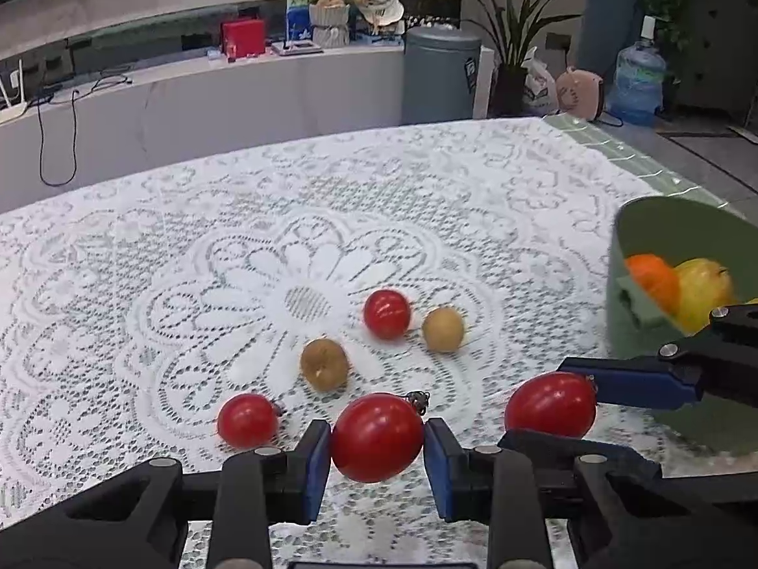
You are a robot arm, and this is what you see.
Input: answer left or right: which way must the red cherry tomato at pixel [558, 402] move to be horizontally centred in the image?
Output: left
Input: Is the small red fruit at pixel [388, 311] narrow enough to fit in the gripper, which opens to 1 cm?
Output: no
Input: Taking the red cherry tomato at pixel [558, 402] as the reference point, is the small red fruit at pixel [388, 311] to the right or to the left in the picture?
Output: left
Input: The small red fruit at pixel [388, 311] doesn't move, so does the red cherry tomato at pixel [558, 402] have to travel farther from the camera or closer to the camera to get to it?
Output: farther
